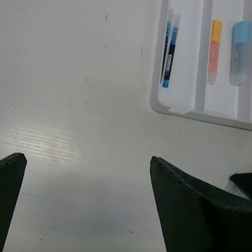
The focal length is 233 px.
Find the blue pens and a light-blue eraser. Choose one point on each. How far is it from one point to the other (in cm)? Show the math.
Blue pens: at (171, 47), depth ~ 40.3 cm
Light-blue eraser: at (240, 50), depth ~ 40.8 cm
Gap across the image ~ 12.6 cm
Depth gap = 40.8 - 40.3 = 0.5 cm
Total distance = sqrt(gap across the image**2 + depth gap**2) = sqrt(12.6**2 + 0.5**2) = 12.6 cm
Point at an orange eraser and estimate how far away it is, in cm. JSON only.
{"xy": [215, 50], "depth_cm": 40.4}
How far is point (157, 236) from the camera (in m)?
0.360
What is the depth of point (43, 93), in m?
0.371
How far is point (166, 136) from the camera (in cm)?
38.5
